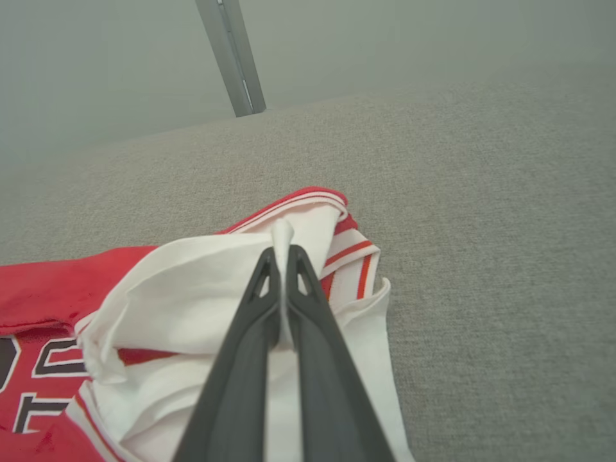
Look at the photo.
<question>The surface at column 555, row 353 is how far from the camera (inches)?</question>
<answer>Approximately 5.6 in.</answer>
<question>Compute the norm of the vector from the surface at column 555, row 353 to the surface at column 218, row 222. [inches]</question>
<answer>Approximately 7.8 in.</answer>
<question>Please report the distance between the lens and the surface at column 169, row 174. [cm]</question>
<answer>Approximately 29.0 cm.</answer>
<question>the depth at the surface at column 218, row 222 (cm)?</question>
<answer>Approximately 22.6 cm.</answer>
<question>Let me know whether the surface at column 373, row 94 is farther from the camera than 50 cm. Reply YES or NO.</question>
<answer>NO.</answer>
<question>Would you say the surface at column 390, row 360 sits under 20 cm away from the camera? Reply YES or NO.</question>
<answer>YES.</answer>
